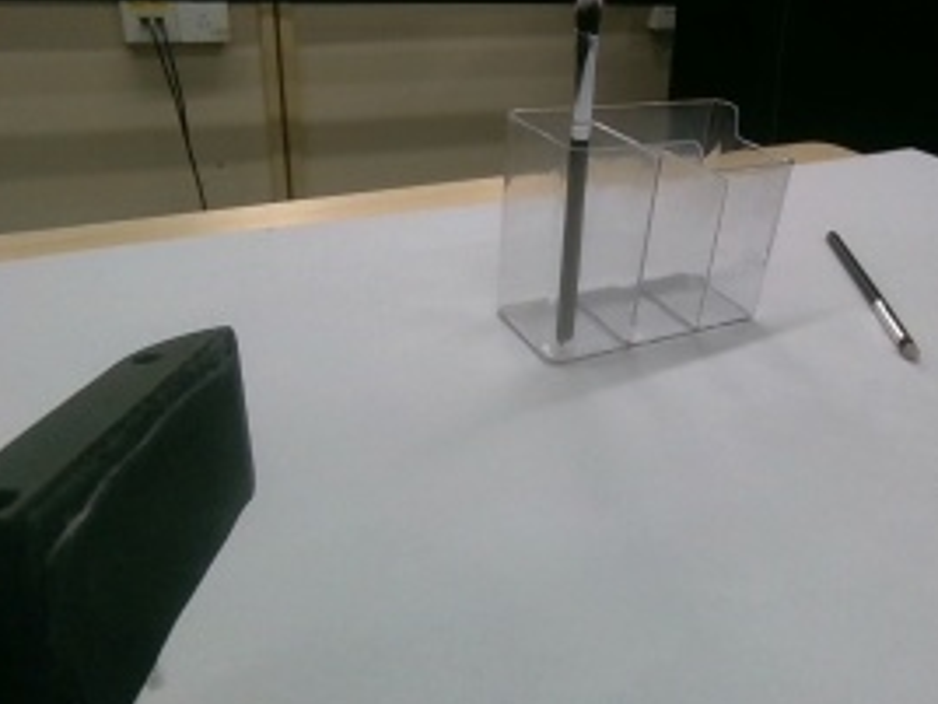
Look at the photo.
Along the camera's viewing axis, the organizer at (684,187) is 32.8 centimetres out.
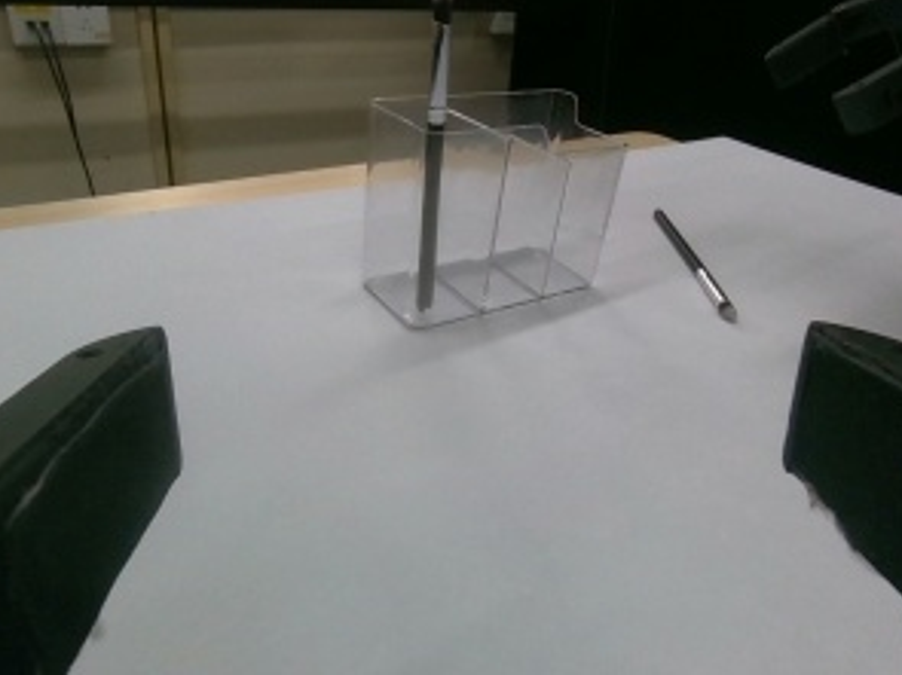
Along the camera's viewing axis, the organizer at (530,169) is 31.7 centimetres out.
